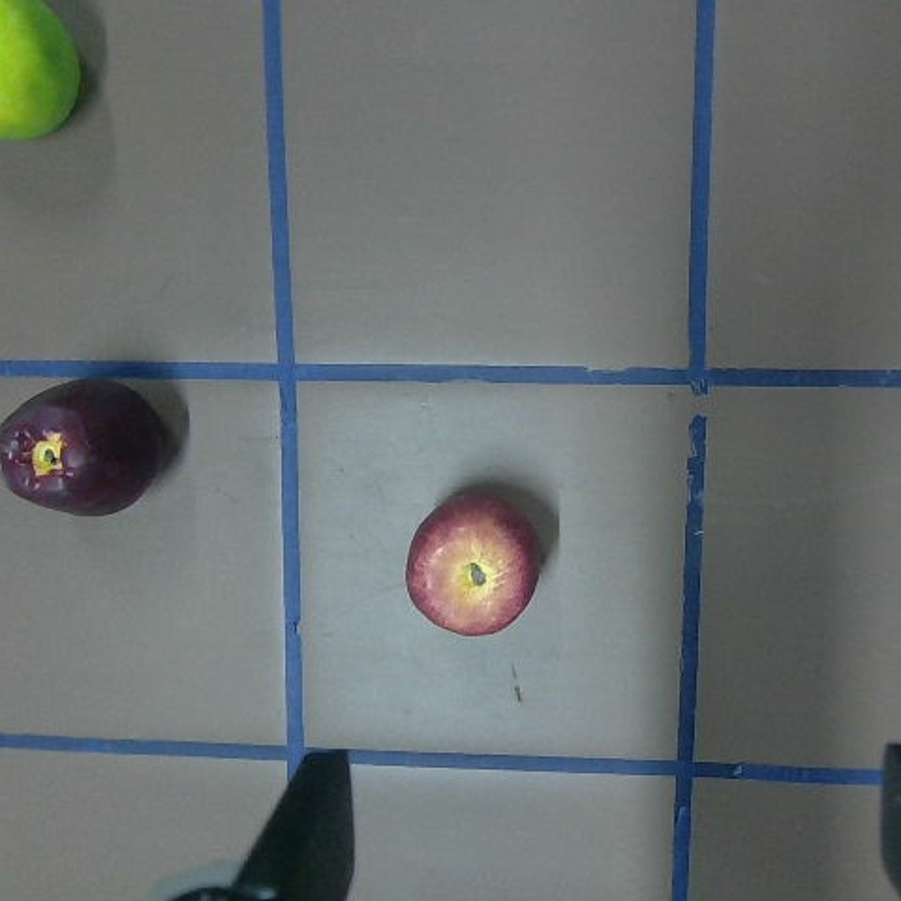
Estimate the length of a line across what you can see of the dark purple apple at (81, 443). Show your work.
Real size ≈ 7.1 cm
Edges: (81, 381), (81, 515)
Size in pixels = 515 - 381 = 134 px
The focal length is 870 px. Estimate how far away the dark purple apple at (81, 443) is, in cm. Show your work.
Depth = focal length · real size / size in pixels = 870 · 7.1 / 134 = 46.1 cm
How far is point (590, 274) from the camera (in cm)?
49.8
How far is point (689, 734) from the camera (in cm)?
52.9
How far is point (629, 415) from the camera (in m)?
0.50
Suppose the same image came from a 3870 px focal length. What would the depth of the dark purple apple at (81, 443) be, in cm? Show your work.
Depth = focal length · real size / size in pixels = 3870 · 7.1 / 134 = 205.1 cm
